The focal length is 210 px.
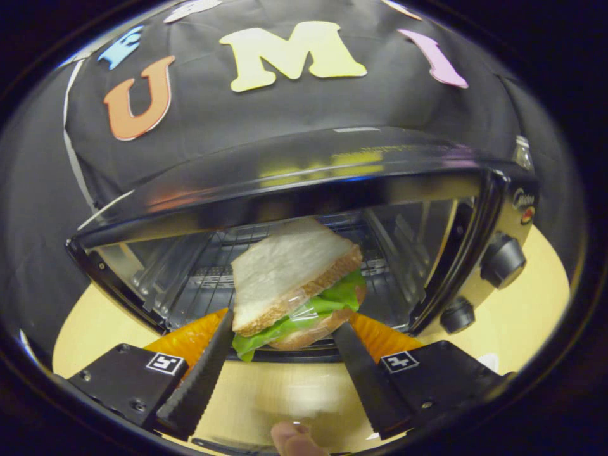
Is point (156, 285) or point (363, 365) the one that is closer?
point (363, 365)

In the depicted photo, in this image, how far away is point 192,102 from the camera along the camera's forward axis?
0.368 meters

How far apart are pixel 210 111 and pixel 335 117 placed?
0.315 m

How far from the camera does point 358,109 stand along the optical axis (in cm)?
42.2

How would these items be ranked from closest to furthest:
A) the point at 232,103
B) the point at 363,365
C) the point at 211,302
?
the point at 363,365 < the point at 211,302 < the point at 232,103

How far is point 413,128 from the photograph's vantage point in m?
0.437

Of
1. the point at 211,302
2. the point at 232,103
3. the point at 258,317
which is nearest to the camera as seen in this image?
the point at 258,317

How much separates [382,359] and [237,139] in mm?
538

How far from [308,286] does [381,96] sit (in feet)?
1.805

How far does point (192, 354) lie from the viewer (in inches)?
2.92

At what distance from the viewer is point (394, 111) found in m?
0.415

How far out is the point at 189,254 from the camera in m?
0.232

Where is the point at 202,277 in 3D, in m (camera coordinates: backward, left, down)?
(-0.233, 0.130, 0.073)

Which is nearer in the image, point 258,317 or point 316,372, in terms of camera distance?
point 258,317

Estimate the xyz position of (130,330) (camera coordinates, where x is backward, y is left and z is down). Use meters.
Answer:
(-0.197, 0.273, 0.189)

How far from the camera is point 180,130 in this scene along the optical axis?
0.410 metres

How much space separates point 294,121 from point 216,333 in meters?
0.505

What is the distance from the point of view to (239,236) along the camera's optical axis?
31.0cm

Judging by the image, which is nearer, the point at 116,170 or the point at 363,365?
the point at 363,365

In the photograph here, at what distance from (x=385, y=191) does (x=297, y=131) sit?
46.1 cm

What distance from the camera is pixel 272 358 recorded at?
164 millimetres

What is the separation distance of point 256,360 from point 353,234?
215 millimetres

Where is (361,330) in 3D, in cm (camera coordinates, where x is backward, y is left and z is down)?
(-11.2, -3.8, 7.3)
